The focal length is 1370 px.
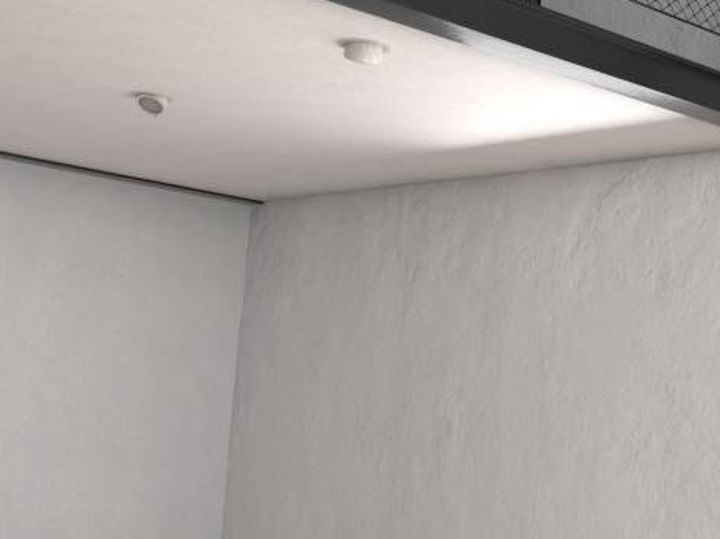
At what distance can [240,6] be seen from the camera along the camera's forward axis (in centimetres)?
433

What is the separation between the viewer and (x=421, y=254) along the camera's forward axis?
723 centimetres

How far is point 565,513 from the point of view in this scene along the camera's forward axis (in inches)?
242

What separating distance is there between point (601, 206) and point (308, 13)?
2.33 metres

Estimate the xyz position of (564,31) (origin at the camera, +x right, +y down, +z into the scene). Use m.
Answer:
(0.68, -0.79, 4.55)

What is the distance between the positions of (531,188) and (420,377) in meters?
1.19

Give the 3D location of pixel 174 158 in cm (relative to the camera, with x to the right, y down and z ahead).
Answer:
(-94, -56, 727)

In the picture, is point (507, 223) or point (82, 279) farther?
point (82, 279)

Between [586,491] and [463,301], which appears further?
[463,301]

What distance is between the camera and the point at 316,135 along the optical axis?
6.26 meters

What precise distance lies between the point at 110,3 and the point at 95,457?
4075 millimetres

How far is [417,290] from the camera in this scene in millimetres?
7227

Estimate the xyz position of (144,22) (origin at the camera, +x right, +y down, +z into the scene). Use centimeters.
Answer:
(-69, -80, 464)

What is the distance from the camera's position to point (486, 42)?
4.37 metres

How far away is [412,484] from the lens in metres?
7.05

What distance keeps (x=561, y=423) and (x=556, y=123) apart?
4.94 ft

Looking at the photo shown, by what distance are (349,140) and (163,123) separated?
0.83m

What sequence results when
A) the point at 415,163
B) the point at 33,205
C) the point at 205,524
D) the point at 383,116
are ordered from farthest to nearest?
the point at 205,524 → the point at 33,205 → the point at 415,163 → the point at 383,116

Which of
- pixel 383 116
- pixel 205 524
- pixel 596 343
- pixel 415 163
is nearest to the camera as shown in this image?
pixel 383 116

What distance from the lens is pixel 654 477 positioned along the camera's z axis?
5751 millimetres

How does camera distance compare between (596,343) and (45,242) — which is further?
(45,242)

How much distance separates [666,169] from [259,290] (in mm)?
3243

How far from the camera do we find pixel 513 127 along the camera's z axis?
5.66 meters
